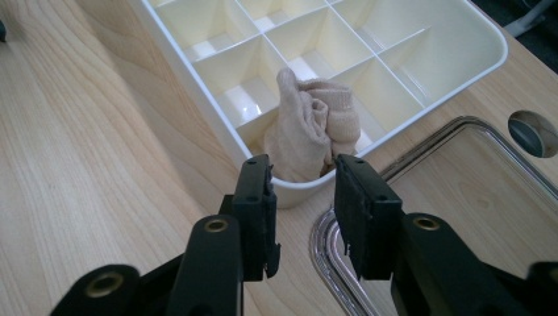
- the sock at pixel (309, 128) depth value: 15 cm
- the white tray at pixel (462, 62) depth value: 22 cm
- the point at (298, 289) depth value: 19 cm
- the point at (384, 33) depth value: 27 cm
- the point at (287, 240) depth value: 20 cm
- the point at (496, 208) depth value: 23 cm
